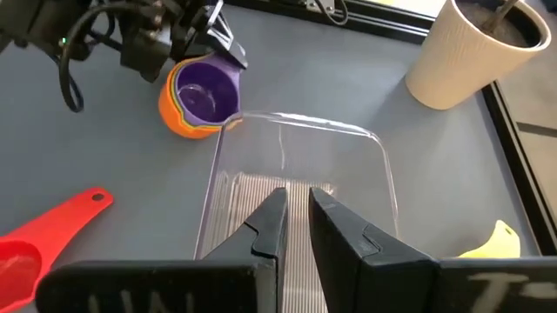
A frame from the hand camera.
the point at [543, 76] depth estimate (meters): 2.036
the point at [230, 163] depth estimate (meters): 0.339
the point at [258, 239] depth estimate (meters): 0.066
